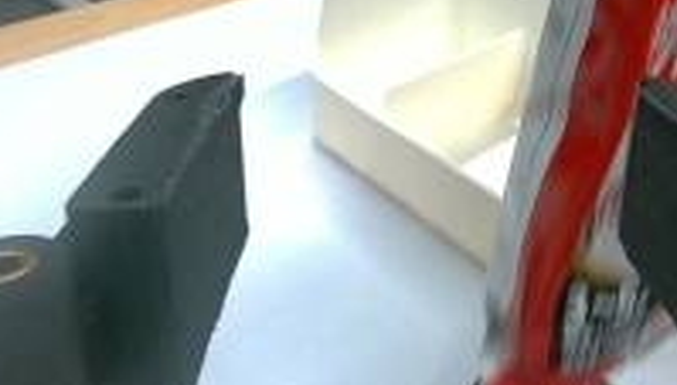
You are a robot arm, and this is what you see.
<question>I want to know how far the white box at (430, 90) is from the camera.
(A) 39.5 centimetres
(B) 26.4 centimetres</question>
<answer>A</answer>
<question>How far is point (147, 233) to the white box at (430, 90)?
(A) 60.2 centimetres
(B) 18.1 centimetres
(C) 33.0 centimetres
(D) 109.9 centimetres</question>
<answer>C</answer>
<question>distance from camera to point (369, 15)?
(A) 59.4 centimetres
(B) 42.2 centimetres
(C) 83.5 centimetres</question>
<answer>B</answer>
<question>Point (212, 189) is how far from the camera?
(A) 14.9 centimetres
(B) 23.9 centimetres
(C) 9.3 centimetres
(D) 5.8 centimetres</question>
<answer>C</answer>
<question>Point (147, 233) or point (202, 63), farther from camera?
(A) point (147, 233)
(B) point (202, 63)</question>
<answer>B</answer>
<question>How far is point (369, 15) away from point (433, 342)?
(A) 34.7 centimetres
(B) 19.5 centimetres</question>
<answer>B</answer>
